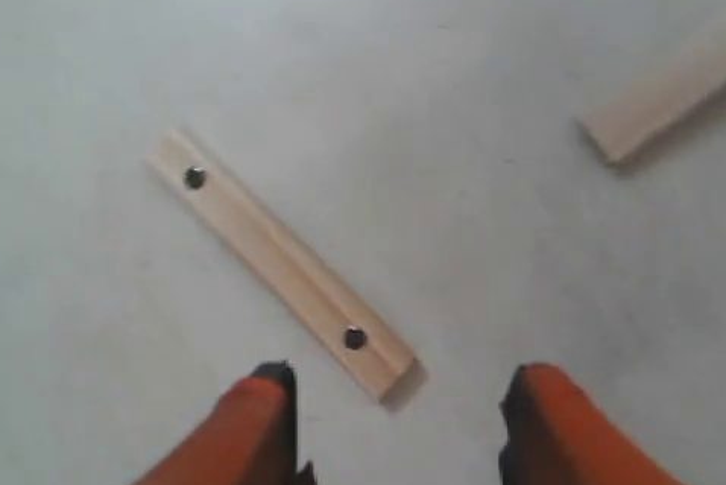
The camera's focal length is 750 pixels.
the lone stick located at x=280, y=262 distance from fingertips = 13.0 centimeters
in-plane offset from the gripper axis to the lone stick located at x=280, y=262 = left: 4.1 centimeters, down: 2.6 centimeters
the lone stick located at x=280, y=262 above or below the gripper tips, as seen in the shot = above
